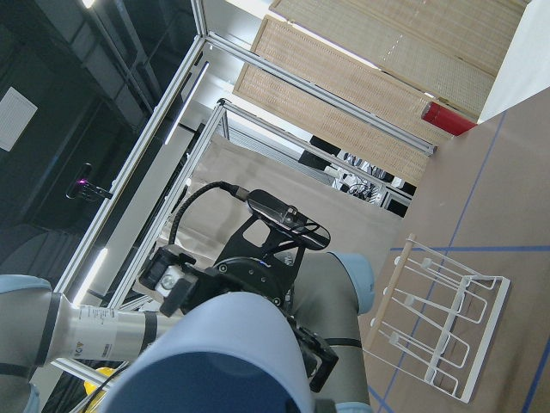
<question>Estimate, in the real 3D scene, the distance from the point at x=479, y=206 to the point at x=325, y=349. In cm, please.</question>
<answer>80.6cm</answer>
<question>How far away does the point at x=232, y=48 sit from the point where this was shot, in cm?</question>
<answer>139.0cm</answer>
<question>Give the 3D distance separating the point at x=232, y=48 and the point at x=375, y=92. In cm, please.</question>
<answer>76.0cm</answer>
